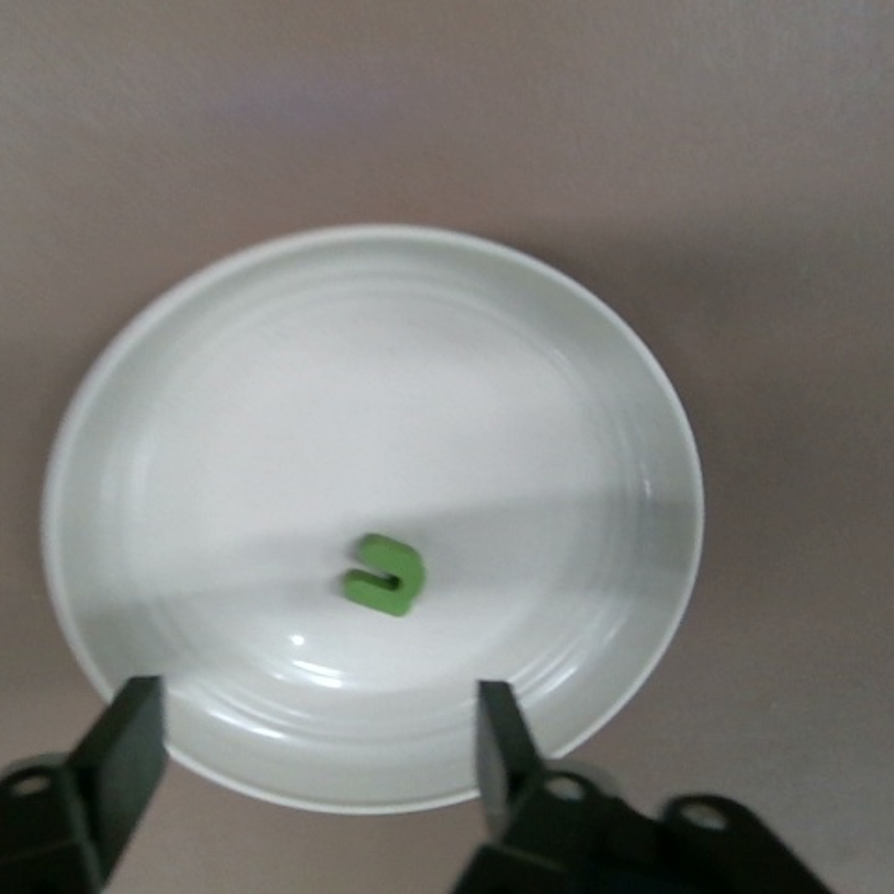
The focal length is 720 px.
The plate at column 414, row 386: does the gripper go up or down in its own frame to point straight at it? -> Up
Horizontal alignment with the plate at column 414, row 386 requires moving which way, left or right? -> Right
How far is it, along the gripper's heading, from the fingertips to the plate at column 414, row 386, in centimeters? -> 6.4 cm
